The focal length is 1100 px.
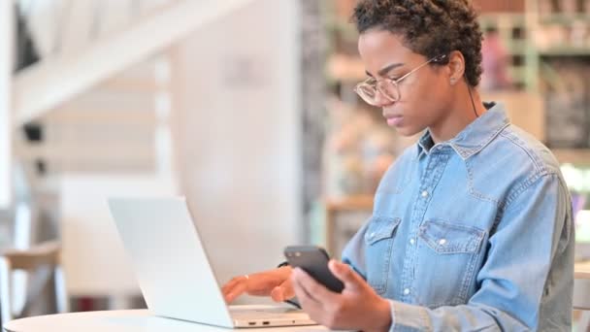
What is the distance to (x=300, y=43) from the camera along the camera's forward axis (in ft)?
22.9

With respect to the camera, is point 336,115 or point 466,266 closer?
point 466,266

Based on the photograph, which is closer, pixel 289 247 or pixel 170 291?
pixel 289 247

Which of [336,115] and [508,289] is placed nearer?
[508,289]

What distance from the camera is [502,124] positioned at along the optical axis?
1699mm

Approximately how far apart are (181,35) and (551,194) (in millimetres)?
4422

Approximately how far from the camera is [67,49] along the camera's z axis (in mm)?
5586

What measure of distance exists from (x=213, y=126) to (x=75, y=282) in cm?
198

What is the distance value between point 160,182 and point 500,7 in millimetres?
2538

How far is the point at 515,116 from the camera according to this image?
5820 millimetres

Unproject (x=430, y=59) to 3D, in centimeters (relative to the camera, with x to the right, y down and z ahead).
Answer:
(20, -16, 165)

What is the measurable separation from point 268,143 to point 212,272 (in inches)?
224

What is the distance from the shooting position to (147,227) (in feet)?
5.41

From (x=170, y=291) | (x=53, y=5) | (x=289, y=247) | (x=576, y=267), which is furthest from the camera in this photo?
(x=53, y=5)

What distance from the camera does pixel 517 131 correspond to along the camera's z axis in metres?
1.69

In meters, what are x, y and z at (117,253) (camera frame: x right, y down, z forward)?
(-0.89, 0.44, 5.55)

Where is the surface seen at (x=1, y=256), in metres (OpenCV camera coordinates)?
(-0.93, 0.29, 3.46)

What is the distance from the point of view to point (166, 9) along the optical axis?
19.1 feet

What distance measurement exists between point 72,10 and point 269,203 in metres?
2.23

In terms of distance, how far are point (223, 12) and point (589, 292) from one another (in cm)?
427

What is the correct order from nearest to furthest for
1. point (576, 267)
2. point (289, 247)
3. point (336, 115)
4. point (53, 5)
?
1. point (289, 247)
2. point (576, 267)
3. point (53, 5)
4. point (336, 115)

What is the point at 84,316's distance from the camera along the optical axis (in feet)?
5.74

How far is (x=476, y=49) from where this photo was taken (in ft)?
5.66
